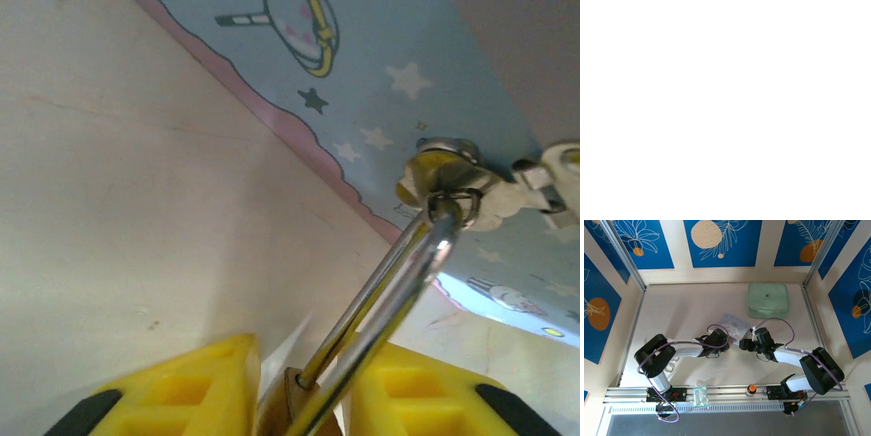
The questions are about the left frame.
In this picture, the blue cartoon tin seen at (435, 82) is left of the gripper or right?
right
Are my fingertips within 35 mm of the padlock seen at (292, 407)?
yes
